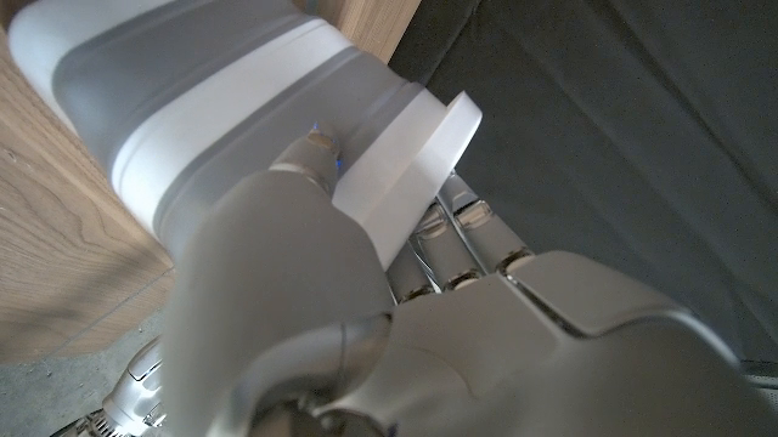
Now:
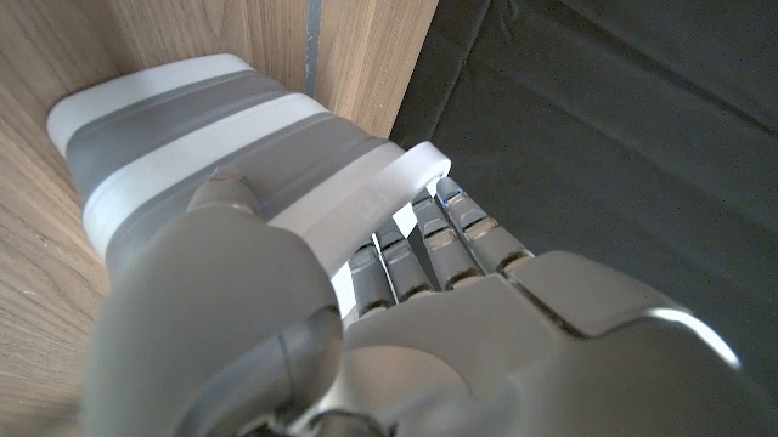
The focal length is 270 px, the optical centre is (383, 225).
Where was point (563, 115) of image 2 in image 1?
[556, 91]
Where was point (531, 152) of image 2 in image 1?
[519, 121]
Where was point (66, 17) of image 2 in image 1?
out of view
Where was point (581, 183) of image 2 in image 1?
[556, 160]
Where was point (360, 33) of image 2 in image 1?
out of view
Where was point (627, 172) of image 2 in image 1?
[597, 158]
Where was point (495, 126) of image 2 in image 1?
[491, 88]
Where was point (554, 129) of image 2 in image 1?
[545, 103]
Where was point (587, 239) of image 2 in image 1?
[548, 211]
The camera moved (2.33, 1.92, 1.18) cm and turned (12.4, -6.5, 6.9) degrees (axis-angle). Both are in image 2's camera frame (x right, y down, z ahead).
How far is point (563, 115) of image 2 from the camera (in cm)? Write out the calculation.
In image 1: (556, 91)
Lens distortion: small, but non-square pixels can throw off triangulation
Depth: about 41.0 cm
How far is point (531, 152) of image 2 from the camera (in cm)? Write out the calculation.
In image 1: (519, 121)
Lens distortion: small, but non-square pixels can throw off triangulation
Depth: about 46.7 cm
